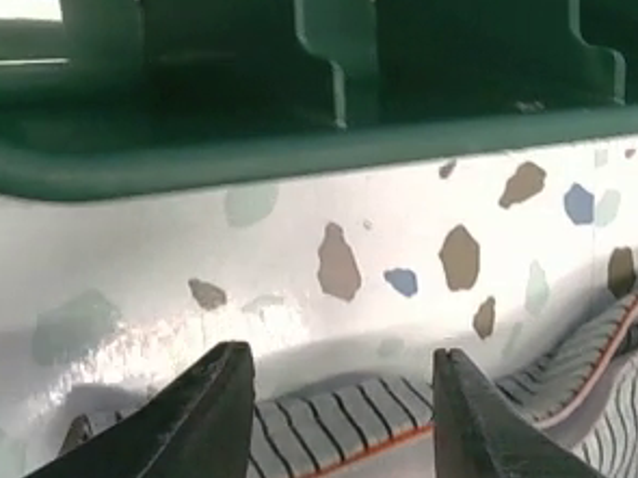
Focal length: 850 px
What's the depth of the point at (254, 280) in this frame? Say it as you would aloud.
twenty centimetres
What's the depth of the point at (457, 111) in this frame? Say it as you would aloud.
thirteen centimetres
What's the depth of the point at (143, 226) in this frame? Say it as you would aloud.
nineteen centimetres
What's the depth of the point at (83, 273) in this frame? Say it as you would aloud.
eighteen centimetres
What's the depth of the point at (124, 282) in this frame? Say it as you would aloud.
nineteen centimetres
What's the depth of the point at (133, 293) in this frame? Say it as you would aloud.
nineteen centimetres
